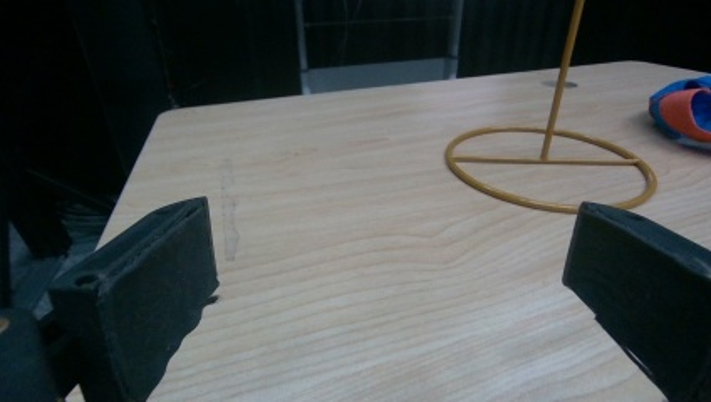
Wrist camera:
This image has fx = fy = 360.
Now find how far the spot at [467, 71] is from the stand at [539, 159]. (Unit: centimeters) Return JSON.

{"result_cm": 210.3}

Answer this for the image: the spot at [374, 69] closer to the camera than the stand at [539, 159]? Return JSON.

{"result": false}

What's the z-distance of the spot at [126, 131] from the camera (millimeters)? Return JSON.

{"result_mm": 1248}

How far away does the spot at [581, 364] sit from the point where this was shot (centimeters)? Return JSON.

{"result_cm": 14.6}

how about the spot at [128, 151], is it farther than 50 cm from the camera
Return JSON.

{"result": true}

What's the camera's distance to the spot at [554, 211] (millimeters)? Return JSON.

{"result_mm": 244}

